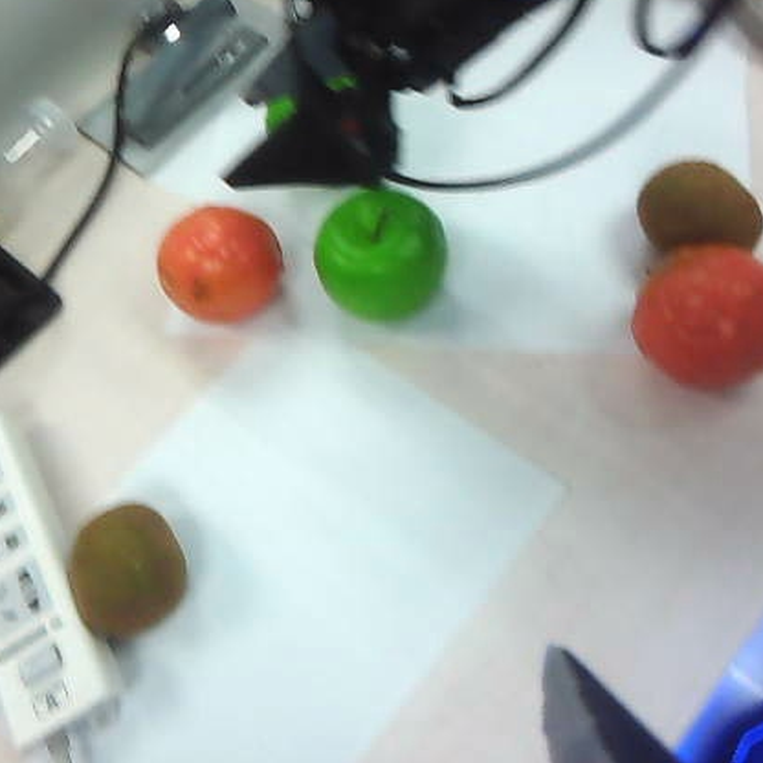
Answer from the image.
**Question:** Which side should I shove the kiwi from, right or left, so it slides out of the frame across the more distant side edge? Return JSON.
**Answer:** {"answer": "left"}

**Question:** Which way would you flick the orange located at (714, 314), left or right from the camera's view, to shrink its gap to the kiwi? Return JSON.
**Answer:** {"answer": "left"}

**Question:** Of right or left, which half of the picture contains the orange located at (714, 314)? Return JSON.
**Answer:** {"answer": "right"}

**Question:** If you swept your eyes up from the bottom edge of the picture, which of the orange located at (714, 314) or the kiwi would you come to first? Return JSON.
**Answer:** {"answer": "the kiwi"}

**Question:** Scanning the camera image from right to left, does the apple show up earlier than the gripper? Return JSON.
**Answer:** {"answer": "yes"}

**Question:** If the gripper swept sideways toward the apple, which of its sides, right or left, would the gripper reach first, as seen from the camera? Return JSON.
**Answer:** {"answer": "left"}

